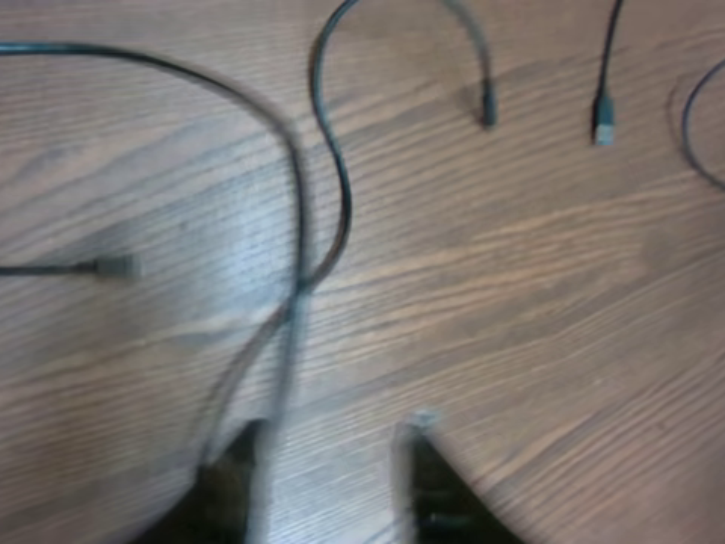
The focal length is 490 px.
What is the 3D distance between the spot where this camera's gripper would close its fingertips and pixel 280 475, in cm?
24.0

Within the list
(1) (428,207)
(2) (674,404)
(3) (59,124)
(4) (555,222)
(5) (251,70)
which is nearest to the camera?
(3) (59,124)

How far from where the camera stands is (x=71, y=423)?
270 mm

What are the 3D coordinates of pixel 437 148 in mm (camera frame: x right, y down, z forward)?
(54, -90, 361)

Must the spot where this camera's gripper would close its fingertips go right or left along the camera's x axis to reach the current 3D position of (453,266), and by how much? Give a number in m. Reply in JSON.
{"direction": "right", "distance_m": 0.071}

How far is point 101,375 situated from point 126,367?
0.01m

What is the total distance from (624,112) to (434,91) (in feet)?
0.60

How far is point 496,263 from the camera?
375 millimetres

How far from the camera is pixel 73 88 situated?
279 millimetres

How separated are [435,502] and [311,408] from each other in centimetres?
26.5

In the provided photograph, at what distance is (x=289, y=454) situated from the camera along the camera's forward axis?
1.027ft

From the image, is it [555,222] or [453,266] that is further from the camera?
[555,222]

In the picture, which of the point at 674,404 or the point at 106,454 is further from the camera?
the point at 674,404

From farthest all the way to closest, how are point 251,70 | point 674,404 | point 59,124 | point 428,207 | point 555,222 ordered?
point 674,404 > point 555,222 > point 428,207 > point 251,70 > point 59,124

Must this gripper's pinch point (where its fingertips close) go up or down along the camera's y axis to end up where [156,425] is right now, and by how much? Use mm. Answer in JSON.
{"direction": "down", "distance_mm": 57}

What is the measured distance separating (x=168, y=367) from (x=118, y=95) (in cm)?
16.6

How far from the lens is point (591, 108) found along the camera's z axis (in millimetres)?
414

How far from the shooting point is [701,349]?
17.52 inches

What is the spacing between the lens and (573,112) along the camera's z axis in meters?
0.41

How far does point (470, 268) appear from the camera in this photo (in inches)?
14.42

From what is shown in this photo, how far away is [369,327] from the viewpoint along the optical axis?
13.24 inches

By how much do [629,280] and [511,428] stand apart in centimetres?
16.4

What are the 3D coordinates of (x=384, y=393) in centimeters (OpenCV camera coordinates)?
(1.5, 8.3, 33.8)

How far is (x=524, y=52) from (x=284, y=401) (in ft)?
1.06

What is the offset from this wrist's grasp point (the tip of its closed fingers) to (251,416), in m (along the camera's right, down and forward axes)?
(-0.065, 0.057, 0.211)

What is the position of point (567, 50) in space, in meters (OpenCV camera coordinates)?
(0.168, -0.182, 0.408)
